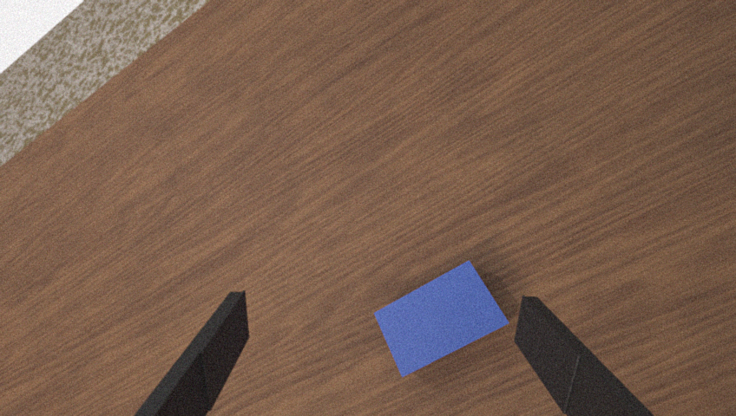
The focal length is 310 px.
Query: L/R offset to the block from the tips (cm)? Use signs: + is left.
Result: -4.5
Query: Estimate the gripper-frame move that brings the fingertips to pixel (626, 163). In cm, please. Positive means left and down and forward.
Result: (-18.4, -4.6, 11.6)
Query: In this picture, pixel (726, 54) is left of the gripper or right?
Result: right
